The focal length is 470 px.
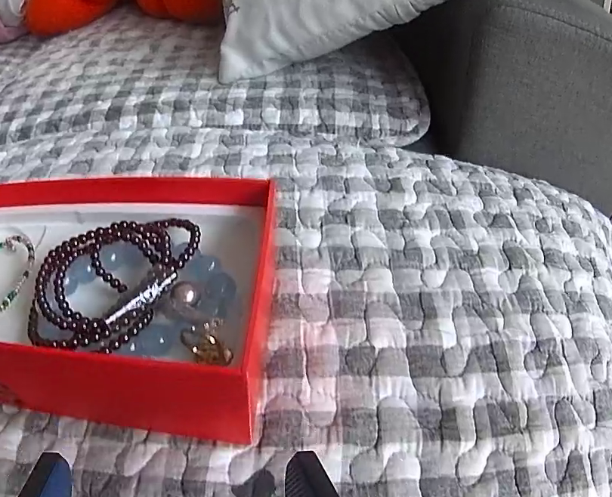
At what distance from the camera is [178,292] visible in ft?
0.54

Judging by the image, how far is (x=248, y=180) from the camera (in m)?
0.19

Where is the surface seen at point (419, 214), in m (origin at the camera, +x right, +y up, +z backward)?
(0.069, 0.022, -0.274)

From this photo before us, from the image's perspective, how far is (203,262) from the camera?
17.7 centimetres

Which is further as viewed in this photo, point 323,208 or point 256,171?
point 256,171

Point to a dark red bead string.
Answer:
[82,294]

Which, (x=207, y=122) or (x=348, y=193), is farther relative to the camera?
(x=207, y=122)

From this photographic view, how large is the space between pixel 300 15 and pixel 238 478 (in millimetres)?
351

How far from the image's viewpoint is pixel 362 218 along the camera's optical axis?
0.867 feet

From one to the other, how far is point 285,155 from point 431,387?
0.18 m

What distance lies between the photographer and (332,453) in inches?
6.58

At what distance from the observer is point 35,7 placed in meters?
0.57

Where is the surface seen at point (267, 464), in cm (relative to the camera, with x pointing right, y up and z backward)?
(-1.2, -8.2, -16.4)

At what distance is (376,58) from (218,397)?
0.44 m

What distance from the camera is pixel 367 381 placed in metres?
0.19

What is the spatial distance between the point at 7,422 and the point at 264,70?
0.37 meters

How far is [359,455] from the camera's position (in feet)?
0.56

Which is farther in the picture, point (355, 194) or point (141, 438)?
point (355, 194)
